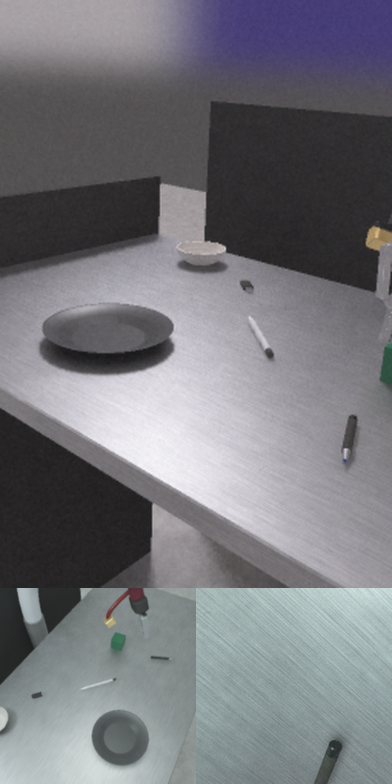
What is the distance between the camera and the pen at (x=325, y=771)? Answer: ~22.8 centimetres
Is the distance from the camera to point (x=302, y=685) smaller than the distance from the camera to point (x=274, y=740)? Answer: yep
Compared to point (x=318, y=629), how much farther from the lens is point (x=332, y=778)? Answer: ~6.7 centimetres
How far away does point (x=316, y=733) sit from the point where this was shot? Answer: ~22.5 centimetres
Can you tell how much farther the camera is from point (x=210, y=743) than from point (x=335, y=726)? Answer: ~7.6 centimetres
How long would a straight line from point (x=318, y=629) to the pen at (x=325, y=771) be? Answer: ~11.1 centimetres
